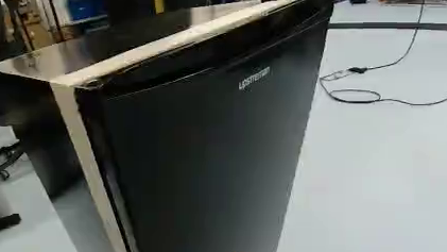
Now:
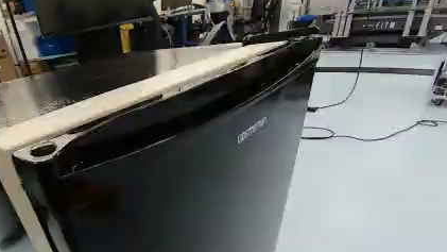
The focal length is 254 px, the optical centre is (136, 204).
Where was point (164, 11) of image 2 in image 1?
out of view
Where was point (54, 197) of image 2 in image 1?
[101, 114]
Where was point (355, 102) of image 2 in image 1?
[410, 63]
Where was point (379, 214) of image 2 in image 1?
[414, 181]
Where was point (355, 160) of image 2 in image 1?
[399, 125]
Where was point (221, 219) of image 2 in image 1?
[225, 155]
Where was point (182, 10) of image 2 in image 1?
out of view
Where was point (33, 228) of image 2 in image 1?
[83, 146]
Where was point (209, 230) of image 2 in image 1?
[213, 162]
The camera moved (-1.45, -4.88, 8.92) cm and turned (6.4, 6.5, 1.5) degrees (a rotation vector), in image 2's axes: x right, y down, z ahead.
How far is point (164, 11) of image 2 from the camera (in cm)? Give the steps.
Match in image 1: out of view, so can't triangulate
Estimated depth ≈ 645.8 cm
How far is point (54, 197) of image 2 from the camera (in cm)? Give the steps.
Match in image 1: (101, 114)
Lens distortion: small
With the camera's turn undone = (101, 114) rotated by (-6.4, -6.5, -1.5) degrees = (71, 145)
Shift in y = 145 − 197 = -52 px
Pixels from centre = 145 − 204 = -59 px
Depth = (focal length × move down − pixels from centre × move ahead) / shift = (254 × (-4.88) − (-59) × 8.92) / (-52) = (-1239.52 − (-526.28)) / (-52) = -713.24 / (-52) = 13.7 cm
